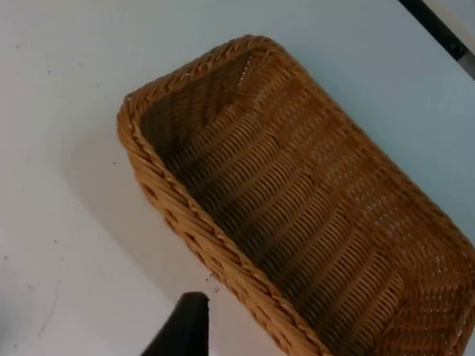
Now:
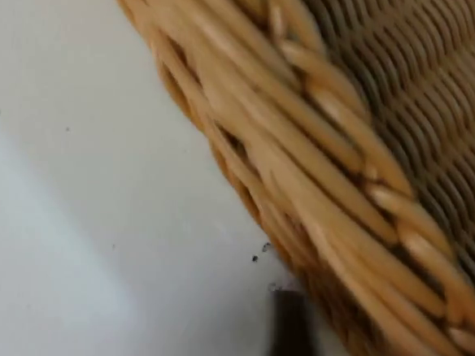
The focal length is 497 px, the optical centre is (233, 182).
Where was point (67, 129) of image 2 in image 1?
[141, 246]
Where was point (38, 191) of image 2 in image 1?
[135, 267]
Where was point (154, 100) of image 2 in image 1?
[168, 232]
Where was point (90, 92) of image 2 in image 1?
[146, 233]
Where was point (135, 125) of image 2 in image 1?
[163, 241]
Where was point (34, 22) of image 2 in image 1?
[125, 213]
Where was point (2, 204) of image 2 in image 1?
[125, 273]
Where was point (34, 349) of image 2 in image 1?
[142, 318]
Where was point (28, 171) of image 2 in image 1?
[131, 261]
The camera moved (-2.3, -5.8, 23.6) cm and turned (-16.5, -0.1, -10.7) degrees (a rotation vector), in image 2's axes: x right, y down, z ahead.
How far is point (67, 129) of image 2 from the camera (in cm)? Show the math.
In image 1: (141, 246)
Lens distortion: small
With the camera's turn undone = (141, 246) rotated by (16.5, 0.1, 10.7) degrees = (144, 84)
Shift in x = 144 - 67 = 77 px
Pixels from centre = 144 - 233 = -89 px
Depth = (focal length * move right - pixels from centre * move ahead) / shift = (497 * (-2.3) - (-89) * 23.6) / 77 = (-1143.1 - (-2100.4)) / 77 = 957.3 / 77 = 12.4 cm
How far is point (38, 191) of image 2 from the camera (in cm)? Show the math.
In image 1: (135, 267)
Lens distortion: small
With the camera's turn undone = (135, 267) rotated by (16.5, 0.1, 10.7) degrees = (135, 104)
Shift in x = 135 - 38 = 97 px
Pixels from centre = 135 - 233 = -98 px
Depth = (focal length * move right - pixels from centre * move ahead) / shift = (497 * (-2.3) - (-98) * 23.6) / 97 = (-1143.1 - (-2312.8)) / 97 = 1169.7 / 97 = 12.1 cm
